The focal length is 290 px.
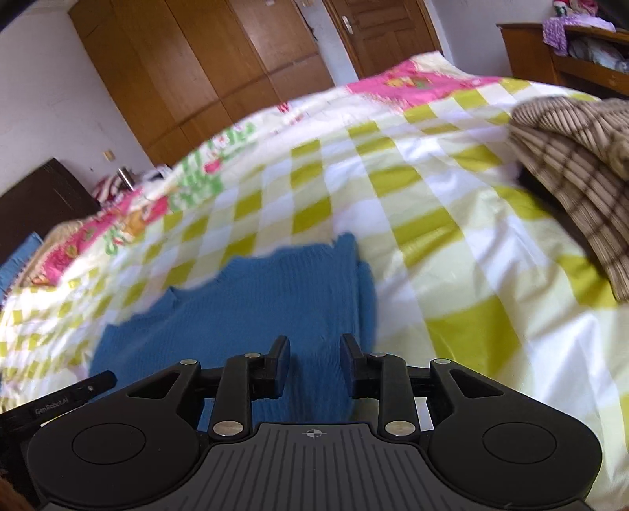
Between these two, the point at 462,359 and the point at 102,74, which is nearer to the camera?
the point at 462,359

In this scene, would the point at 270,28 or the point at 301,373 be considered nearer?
the point at 301,373

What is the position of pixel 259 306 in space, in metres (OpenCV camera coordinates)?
(-0.047, 0.028, 0.243)

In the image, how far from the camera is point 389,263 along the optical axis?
23.9 centimetres

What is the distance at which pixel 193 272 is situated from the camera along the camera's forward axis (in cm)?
39.5

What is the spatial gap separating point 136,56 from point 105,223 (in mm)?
1658

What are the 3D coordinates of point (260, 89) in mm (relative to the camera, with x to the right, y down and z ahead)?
(-407, -1381, 1876)

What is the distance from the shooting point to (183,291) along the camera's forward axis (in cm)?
35.4

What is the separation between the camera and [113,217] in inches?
43.95

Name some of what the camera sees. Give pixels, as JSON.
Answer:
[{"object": "floral quilt", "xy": [212, 165]}]

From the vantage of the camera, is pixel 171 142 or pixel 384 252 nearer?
pixel 384 252

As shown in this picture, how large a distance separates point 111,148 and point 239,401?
2482 millimetres

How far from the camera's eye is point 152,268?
0.467 meters

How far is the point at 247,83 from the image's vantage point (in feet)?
6.016

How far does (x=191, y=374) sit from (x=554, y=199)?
31.1 centimetres

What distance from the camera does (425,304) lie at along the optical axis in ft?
0.642

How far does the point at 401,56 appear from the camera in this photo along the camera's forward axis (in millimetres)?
2115

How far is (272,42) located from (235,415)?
7.651 ft
